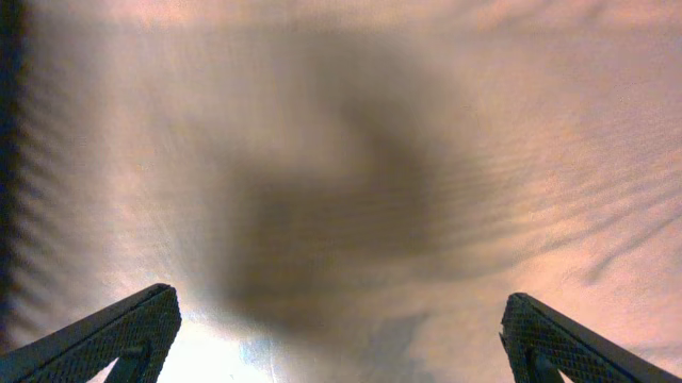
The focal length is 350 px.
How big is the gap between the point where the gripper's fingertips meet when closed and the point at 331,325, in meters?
0.084

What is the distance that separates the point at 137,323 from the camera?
7.9 cm

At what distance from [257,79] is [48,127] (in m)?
0.112

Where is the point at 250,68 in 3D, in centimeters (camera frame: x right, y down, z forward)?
(-5.2, -7.2, 20.5)

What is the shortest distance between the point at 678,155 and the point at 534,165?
4.24 inches

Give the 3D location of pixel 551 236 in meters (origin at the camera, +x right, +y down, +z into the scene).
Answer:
(0.125, 0.027, 0.201)

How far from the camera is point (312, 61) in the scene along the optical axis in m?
0.212

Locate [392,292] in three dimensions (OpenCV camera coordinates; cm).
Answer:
(2.9, 5.3, 18.1)

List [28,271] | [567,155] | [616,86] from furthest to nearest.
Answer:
[616,86] > [567,155] > [28,271]

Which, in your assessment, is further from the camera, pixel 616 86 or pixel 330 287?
pixel 616 86

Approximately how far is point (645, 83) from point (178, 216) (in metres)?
0.321

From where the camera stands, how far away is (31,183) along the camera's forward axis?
0.171 metres

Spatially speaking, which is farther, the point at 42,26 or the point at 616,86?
the point at 616,86

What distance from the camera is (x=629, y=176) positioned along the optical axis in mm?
221

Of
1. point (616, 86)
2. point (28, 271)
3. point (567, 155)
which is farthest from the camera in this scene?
point (616, 86)

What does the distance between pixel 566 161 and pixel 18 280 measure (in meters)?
0.305

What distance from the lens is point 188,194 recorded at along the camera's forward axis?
0.180 meters

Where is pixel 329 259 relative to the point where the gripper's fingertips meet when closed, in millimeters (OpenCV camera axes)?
(-4, 1, 86)

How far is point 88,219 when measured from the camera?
170 millimetres

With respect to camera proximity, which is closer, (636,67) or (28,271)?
(28,271)

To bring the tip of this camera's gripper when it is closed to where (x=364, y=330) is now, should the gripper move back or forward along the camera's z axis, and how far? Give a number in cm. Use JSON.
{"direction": "forward", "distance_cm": 7.9}

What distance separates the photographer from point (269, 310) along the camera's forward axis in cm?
17.0

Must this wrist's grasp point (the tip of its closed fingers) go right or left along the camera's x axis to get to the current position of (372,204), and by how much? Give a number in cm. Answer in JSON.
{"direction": "right", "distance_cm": 1.9}

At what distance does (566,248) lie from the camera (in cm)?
20.1

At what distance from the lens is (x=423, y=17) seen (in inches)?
9.18

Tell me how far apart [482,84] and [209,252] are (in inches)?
7.67

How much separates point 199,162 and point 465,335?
168 millimetres
